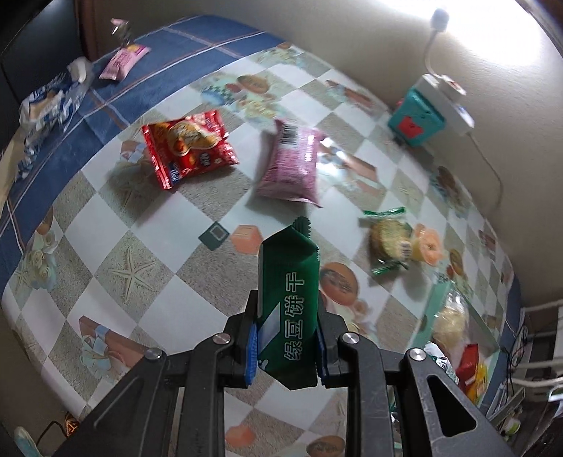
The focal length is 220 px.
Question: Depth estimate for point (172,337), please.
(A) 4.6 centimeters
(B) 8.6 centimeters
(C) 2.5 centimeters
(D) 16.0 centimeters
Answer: (D) 16.0 centimeters

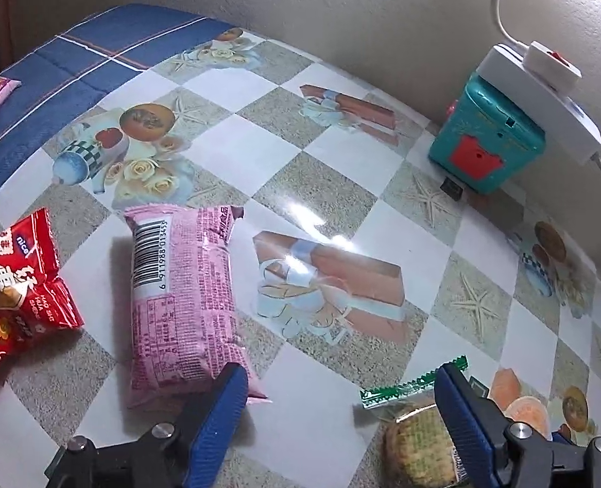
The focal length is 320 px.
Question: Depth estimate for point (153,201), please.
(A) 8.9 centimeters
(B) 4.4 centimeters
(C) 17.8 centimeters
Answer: (C) 17.8 centimeters

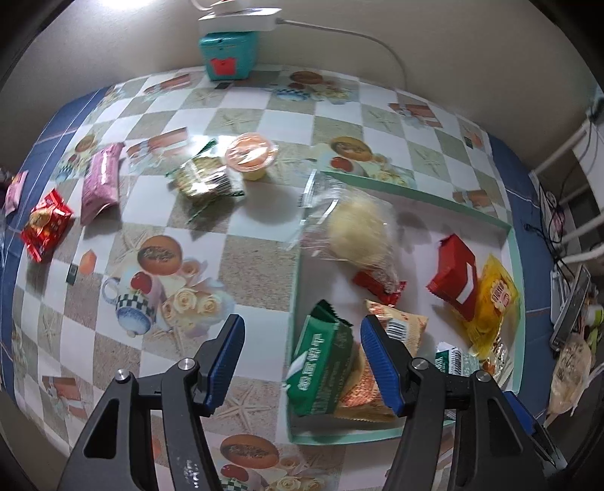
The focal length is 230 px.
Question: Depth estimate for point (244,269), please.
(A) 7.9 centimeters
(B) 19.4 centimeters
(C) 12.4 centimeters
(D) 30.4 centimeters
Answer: (B) 19.4 centimeters

